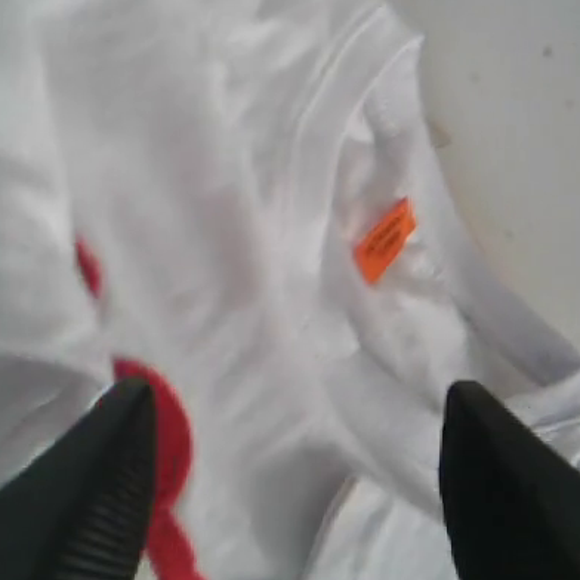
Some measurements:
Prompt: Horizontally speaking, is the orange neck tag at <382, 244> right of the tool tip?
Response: yes

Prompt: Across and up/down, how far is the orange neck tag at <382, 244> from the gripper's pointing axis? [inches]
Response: right by 1.2; down by 1.1

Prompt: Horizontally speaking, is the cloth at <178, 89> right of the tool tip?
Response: no

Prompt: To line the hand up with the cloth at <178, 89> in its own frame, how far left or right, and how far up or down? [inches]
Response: left by 1.5; up by 1.4

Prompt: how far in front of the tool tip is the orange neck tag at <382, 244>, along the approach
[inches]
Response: 6.0

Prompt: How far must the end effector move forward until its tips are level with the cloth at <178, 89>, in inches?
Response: 4.7

